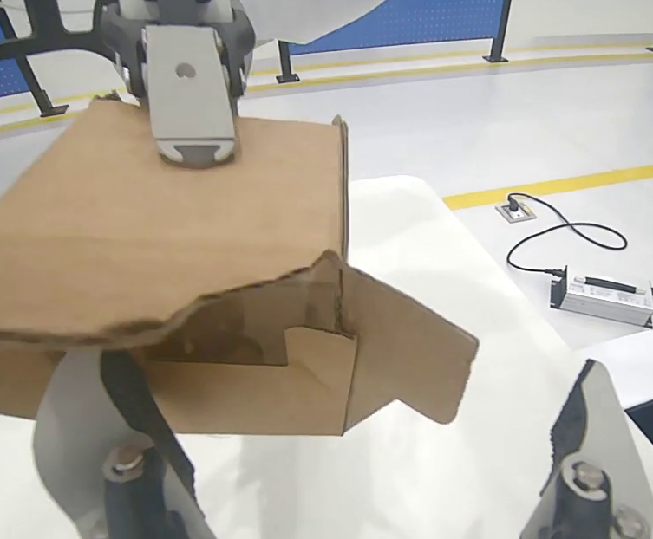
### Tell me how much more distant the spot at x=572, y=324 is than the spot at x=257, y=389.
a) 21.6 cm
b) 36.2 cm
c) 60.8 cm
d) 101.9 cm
d

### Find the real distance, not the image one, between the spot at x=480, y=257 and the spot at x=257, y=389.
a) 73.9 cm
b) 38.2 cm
b

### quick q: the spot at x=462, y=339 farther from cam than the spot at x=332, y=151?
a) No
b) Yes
a

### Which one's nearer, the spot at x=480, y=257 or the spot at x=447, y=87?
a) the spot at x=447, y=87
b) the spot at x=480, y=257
b

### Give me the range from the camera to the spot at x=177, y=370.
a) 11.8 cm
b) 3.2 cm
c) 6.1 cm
a

